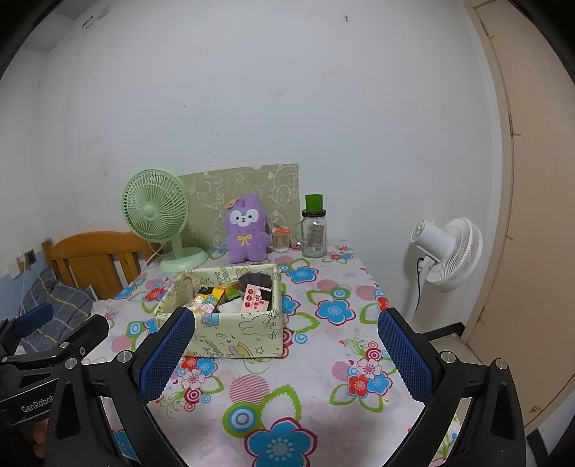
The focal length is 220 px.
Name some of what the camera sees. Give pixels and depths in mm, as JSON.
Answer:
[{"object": "white floor fan", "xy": [449, 251], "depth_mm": 628}]

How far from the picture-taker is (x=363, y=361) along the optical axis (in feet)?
0.996

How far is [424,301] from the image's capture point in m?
0.963

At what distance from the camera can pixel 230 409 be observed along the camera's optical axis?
23.6 centimetres

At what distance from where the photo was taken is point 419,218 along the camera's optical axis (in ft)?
2.622

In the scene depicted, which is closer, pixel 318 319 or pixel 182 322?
pixel 182 322

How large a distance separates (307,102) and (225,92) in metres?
0.288

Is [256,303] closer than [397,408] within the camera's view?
No

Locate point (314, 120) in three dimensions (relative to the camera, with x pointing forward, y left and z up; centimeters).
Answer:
(66.5, -9.7, 42.9)

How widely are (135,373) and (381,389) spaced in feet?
1.032

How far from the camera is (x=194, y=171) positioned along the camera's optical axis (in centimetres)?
71.3

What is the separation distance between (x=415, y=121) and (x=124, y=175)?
1178 millimetres

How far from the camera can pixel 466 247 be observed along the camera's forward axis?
547 millimetres

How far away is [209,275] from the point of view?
43.0 centimetres

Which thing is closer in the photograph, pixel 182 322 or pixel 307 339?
pixel 182 322

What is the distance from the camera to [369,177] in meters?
0.741

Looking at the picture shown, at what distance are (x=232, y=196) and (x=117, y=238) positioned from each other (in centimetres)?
55.0

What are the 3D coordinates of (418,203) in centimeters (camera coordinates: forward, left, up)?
(77.6, -53.9, 17.4)
